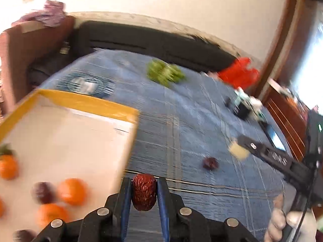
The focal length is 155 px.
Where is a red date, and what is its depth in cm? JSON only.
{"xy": [144, 195], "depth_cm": 10.5}
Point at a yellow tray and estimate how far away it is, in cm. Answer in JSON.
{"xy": [95, 104], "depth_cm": 27.6}
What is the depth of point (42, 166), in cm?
19.1
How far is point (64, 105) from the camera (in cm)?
28.2
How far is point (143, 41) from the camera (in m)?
1.239
